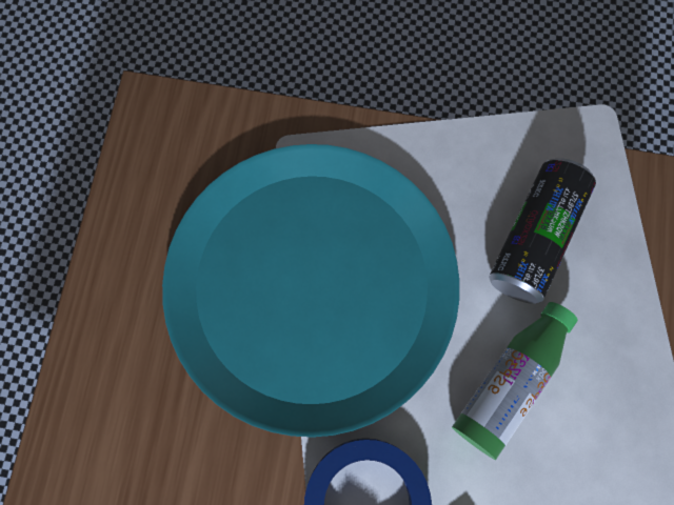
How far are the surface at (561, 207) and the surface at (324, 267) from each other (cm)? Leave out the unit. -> 23
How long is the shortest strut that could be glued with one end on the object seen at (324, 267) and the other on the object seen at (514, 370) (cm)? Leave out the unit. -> 4
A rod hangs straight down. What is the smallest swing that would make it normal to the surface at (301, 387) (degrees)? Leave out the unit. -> 0
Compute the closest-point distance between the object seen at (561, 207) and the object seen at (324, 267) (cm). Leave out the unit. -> 3
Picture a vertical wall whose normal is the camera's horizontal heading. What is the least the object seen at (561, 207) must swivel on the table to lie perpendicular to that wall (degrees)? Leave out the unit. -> 28
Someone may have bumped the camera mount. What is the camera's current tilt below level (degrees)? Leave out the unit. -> 77
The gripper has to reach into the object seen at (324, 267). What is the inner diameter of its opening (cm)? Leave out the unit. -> 28
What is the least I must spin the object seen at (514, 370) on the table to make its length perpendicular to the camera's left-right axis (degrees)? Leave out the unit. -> 37
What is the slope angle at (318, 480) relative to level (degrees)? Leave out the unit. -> 0
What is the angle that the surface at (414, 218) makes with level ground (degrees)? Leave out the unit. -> 28
